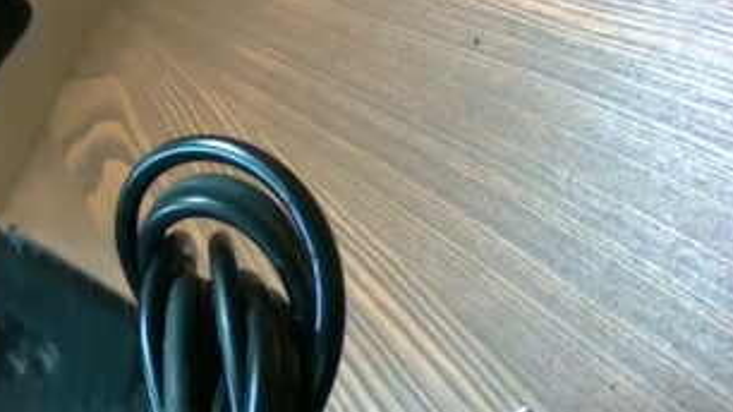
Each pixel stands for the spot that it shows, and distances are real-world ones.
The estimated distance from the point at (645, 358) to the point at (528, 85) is one hundred thirty-one millimetres.
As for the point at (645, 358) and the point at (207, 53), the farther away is the point at (207, 53).
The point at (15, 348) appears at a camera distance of one hundred twenty-two millimetres.
